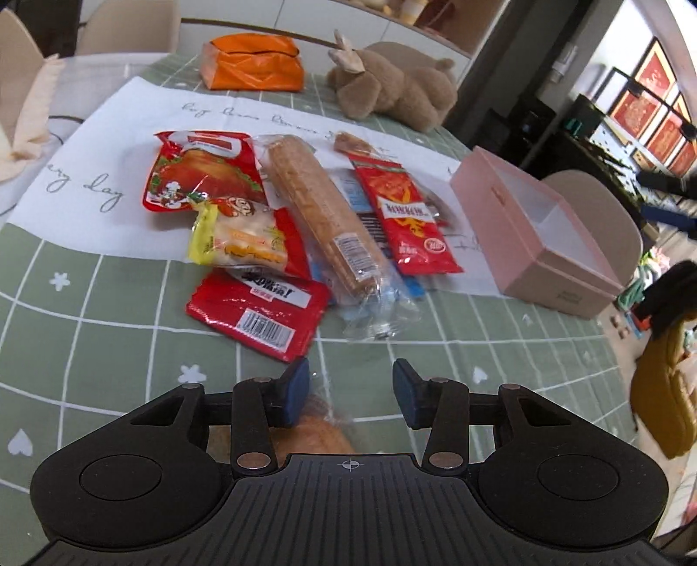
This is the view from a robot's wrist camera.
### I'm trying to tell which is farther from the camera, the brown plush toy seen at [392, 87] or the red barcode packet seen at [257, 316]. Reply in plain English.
As for the brown plush toy seen at [392, 87] and the red barcode packet seen at [257, 316], the farther away is the brown plush toy.

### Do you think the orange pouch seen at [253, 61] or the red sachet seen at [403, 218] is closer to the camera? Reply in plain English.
Of the orange pouch seen at [253, 61] and the red sachet seen at [403, 218], the camera is closer to the red sachet.

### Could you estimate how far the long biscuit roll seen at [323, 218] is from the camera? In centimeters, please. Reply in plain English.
From the viewpoint of this photo, the long biscuit roll seen at [323, 218] is 19.9 cm away.

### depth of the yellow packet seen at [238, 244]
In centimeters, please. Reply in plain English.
In this image, the depth of the yellow packet seen at [238, 244] is roughly 17.8 cm.

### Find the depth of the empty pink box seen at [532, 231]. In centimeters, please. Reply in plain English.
Along the camera's viewing axis, the empty pink box seen at [532, 231] is 27.1 cm out.

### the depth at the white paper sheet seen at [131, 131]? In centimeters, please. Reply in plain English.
The camera sees the white paper sheet seen at [131, 131] at a depth of 24.2 cm.

